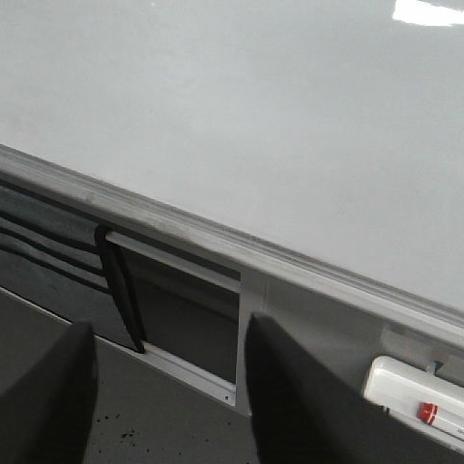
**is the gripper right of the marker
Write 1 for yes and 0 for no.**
0

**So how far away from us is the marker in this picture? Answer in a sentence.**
The marker lies at roughly 345 mm from the camera.

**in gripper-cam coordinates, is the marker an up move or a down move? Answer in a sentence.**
Judging by the wrist camera, the tool tip reaches alignment with the marker by moving down.

